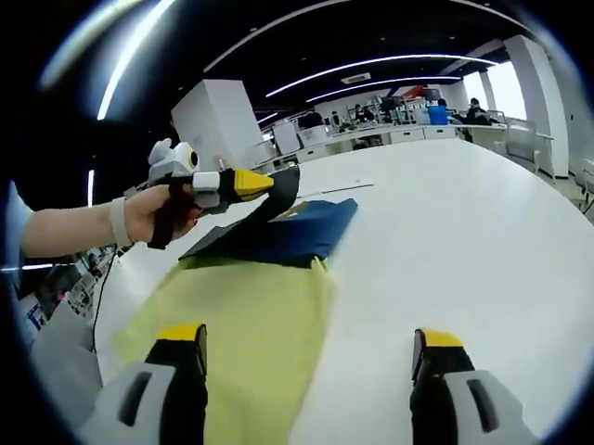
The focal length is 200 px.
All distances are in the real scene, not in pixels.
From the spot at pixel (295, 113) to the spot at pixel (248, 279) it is 22 feet.
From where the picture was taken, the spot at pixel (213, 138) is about 8 feet away.
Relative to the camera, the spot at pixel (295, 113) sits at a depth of 18 feet.
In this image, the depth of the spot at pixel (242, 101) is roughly 9 feet.
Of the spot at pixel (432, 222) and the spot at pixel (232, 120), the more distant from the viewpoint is the spot at pixel (232, 120).
